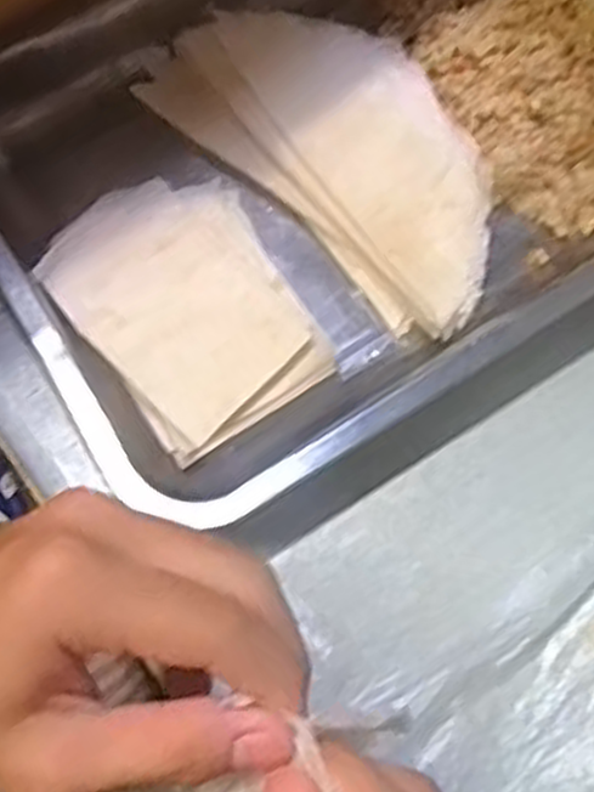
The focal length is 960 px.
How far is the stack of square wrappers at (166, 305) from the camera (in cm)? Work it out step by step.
Edges: (110, 192), (259, 419)
True size ≈ 12.5 cm
Apparent size = √((259 - 110)² + (419 - 192)²) = 272 px
Distance from the camera = focal length · true size / apparent size = 960 · 12.5 / 272 = 44.1 cm
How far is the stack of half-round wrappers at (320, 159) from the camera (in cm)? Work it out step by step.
Edges: (182, 33), (478, 304)
True size ≈ 19.9 cm
Apparent size = √((478 - 182)² + (304 - 33)²) = 401 px
Distance from the camera = focal length · true size / apparent size = 960 · 19.9 / 401 = 47.6 cm
